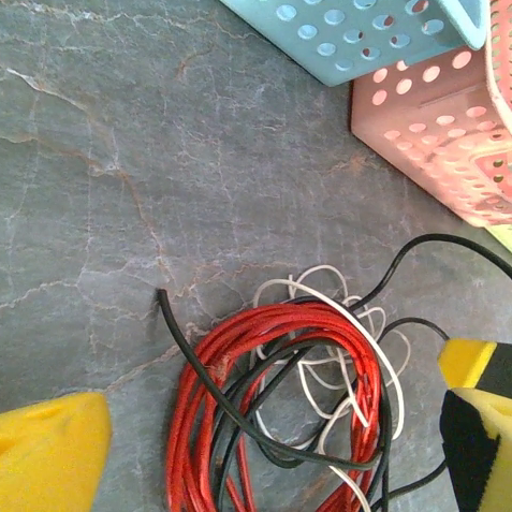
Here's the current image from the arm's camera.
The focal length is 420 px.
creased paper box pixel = can't see any creased paper box
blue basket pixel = (360, 29)
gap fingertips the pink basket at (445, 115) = 18.4 centimetres
